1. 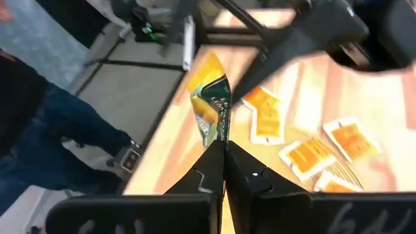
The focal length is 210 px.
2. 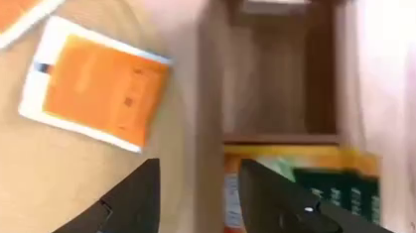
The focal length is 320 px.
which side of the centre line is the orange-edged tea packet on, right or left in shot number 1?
Right.
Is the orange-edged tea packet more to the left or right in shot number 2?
Left.
